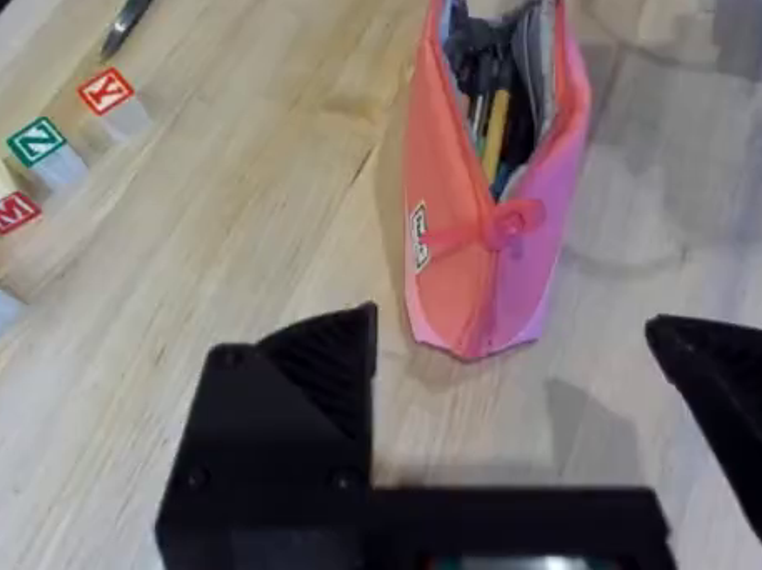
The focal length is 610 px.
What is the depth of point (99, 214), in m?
0.400
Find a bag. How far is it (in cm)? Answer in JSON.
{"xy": [484, 235], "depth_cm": 28.2}
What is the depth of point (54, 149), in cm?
38.5
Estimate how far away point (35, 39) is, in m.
0.459
